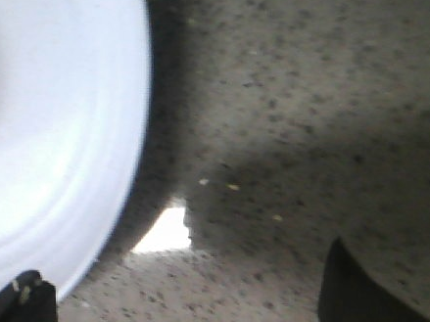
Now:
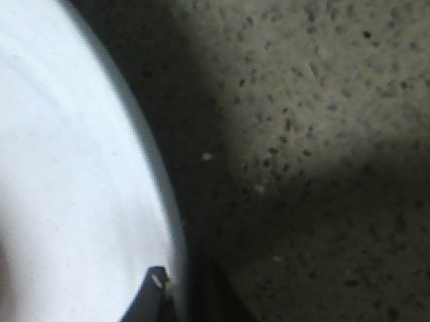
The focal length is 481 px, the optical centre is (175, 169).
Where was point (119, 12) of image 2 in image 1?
out of view
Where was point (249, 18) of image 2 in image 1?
out of view
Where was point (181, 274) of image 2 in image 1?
on the gripper
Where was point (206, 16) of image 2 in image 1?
out of view
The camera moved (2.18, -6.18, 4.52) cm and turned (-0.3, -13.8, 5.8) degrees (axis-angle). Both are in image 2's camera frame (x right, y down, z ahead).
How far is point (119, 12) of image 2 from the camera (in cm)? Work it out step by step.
Same point in image 1: out of view, so can't triangulate
Estimated depth ≈ 13.7 cm
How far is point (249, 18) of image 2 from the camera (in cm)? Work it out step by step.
Same point in image 1: out of view, so can't triangulate
Estimated depth ≈ 11.8 cm
